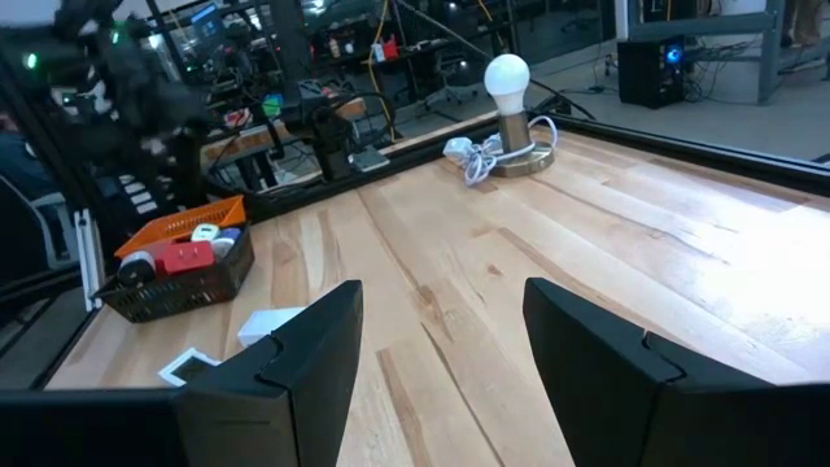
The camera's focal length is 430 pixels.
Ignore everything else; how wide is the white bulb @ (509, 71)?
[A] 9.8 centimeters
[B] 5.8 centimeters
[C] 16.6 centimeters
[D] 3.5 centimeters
[B] 5.8 centimeters
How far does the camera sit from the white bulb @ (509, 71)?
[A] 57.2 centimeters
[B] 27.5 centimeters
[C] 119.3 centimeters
[A] 57.2 centimeters
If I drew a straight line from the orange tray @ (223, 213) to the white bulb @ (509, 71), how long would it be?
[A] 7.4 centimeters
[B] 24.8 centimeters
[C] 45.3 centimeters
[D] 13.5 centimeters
[C] 45.3 centimeters
